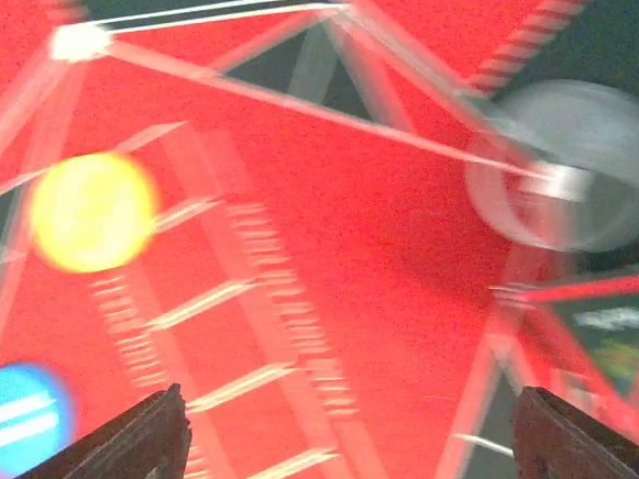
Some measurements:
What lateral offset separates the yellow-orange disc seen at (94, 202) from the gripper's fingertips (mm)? 106 millimeters left
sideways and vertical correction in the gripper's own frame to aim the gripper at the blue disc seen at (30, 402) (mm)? 135 millimeters left, 62 millimeters down
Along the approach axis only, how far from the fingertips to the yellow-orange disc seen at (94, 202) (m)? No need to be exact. 0.10 meters
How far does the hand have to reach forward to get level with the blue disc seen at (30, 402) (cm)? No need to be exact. 6 centimeters
